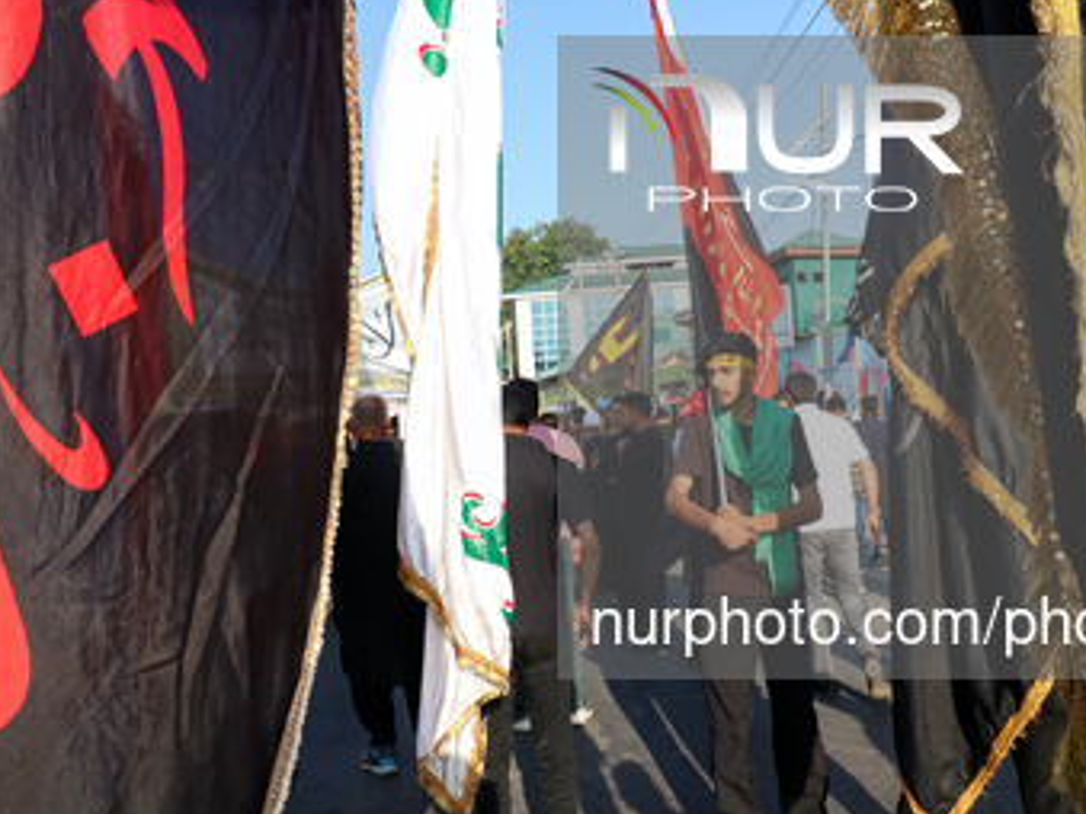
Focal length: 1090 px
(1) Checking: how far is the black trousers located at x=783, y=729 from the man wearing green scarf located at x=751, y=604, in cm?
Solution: 38
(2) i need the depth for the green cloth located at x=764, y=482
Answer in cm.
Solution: 348
